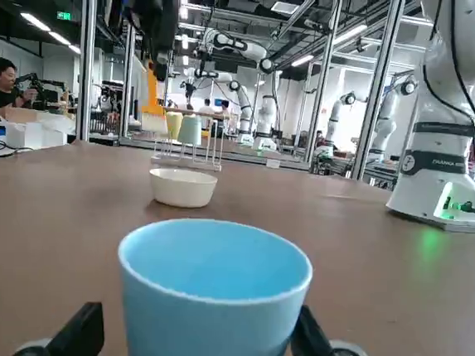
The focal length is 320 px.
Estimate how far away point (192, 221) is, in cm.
16.0
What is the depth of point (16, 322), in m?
0.196
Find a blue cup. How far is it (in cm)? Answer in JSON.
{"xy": [215, 289], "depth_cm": 16.2}
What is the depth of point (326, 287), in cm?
30.9
